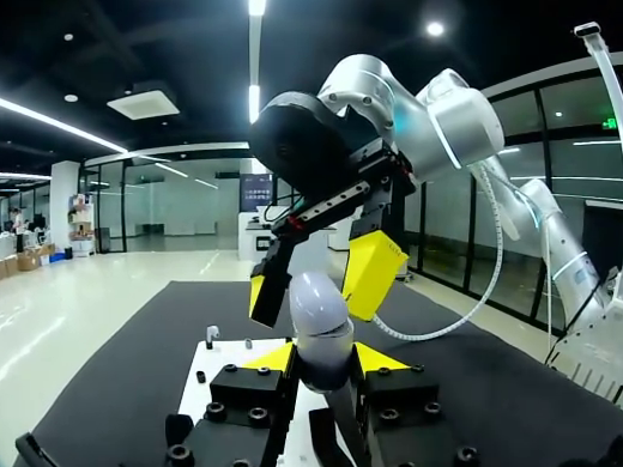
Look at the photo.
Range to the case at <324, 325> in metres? The case at <324, 325> is at a depth of 0.09 m.
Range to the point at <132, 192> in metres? The point at <132, 192> is at a depth of 4.37 m.
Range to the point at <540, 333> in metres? The point at <540, 333> is at a depth of 1.19 m.
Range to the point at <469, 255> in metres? The point at <469, 255> is at a depth of 2.41 m.
